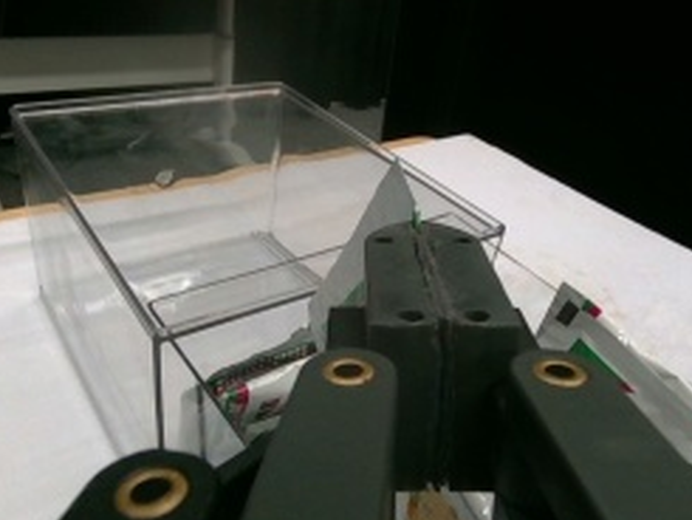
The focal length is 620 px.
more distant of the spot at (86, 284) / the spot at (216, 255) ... The spot at (216, 255).
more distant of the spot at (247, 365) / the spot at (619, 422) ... The spot at (247, 365).
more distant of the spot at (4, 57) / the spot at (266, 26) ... The spot at (266, 26).
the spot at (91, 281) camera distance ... 233 millimetres.
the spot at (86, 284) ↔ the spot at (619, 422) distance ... 224 millimetres.
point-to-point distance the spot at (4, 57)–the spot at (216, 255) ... 1458 millimetres.
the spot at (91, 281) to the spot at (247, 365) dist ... 74 millimetres.
